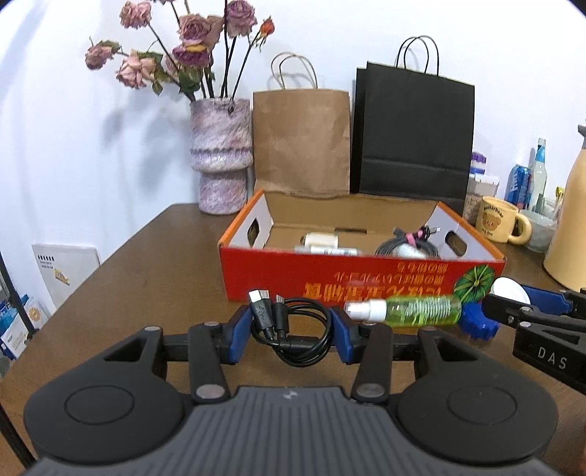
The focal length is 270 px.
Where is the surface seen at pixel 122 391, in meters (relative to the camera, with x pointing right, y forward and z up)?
(-0.042, 0.051, -0.036)

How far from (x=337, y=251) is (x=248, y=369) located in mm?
170

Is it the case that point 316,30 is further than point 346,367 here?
Yes

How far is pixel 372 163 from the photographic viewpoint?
506 mm

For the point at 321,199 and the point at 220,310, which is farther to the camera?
the point at 321,199

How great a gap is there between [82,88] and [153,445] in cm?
90.4

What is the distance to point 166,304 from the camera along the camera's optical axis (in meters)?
0.29

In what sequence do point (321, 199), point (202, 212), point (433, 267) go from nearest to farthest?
1. point (433, 267)
2. point (321, 199)
3. point (202, 212)

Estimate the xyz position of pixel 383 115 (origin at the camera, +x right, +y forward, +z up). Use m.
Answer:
(0.178, 0.468, 0.250)

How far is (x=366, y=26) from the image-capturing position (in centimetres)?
46.7

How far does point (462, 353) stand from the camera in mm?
75

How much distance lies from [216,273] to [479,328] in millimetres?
330

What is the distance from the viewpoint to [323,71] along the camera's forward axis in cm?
52.7

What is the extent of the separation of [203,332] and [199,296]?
0.750ft

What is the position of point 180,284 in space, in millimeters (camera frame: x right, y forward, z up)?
(-142, 330, -51)

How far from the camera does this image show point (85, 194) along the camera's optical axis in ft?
2.18

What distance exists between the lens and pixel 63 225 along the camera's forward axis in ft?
2.33

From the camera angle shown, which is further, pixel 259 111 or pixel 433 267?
pixel 259 111

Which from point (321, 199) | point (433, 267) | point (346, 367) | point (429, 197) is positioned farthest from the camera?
point (429, 197)

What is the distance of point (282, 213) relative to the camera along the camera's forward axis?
0.49 metres

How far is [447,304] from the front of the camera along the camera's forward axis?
0.819ft

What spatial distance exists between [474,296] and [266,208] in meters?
0.35

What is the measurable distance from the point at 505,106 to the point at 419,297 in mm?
689
